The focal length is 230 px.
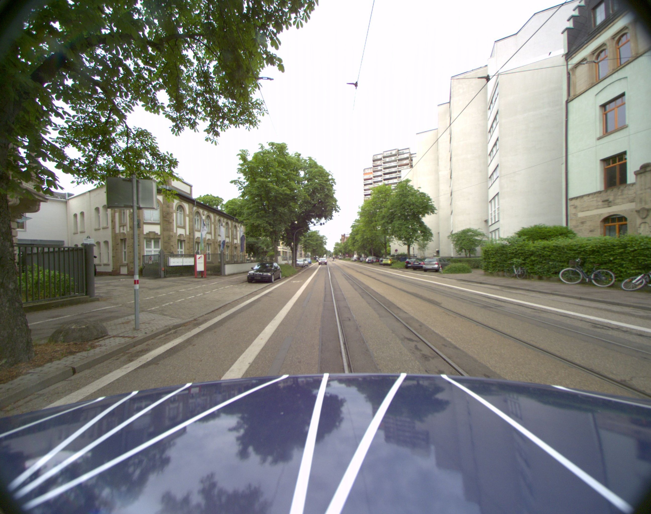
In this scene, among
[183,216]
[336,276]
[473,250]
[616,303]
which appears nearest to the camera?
[616,303]

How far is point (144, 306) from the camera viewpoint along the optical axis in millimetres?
8295

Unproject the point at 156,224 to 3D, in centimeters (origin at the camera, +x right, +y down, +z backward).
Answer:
(-1544, -320, -2075)

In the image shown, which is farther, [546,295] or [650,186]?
[650,186]

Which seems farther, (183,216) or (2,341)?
(183,216)

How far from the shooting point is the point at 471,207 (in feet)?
98.8

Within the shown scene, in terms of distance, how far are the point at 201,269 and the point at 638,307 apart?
21.3 meters

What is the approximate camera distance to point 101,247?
912 inches

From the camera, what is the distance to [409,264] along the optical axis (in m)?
28.2

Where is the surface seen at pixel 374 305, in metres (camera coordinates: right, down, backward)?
(1.57, 1.53, -7.57)

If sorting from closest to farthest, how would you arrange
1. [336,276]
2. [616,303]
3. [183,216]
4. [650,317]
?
[650,317] < [616,303] < [336,276] < [183,216]

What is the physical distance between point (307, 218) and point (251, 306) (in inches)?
948

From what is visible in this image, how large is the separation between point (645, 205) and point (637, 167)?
3737mm

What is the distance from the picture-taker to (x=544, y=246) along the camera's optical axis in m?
12.1

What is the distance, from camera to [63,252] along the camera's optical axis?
756cm

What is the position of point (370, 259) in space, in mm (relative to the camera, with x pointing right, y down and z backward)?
(9823, 57, -50930)

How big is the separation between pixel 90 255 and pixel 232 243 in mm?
27873

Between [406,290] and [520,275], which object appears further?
[520,275]

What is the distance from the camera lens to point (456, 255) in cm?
3095

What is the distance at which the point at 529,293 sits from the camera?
9836 millimetres

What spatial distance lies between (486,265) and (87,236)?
38.4 m

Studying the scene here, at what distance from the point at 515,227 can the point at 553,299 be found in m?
17.8

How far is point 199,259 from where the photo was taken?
17139 millimetres
